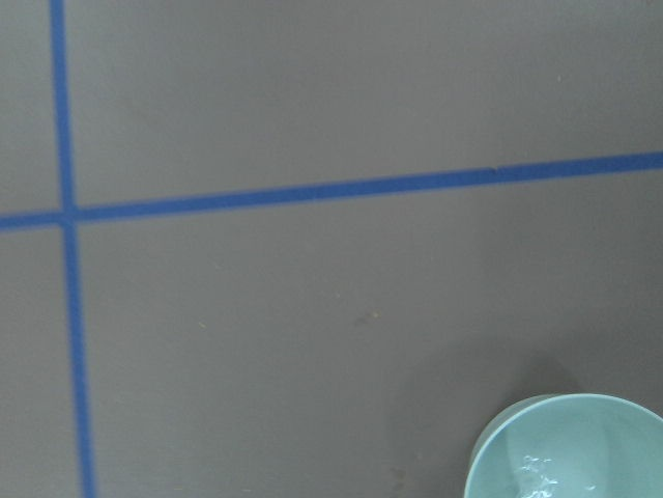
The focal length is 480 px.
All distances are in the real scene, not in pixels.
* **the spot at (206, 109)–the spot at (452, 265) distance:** 172mm.
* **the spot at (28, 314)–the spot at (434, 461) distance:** 253mm.
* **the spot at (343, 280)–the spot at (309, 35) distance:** 148mm.
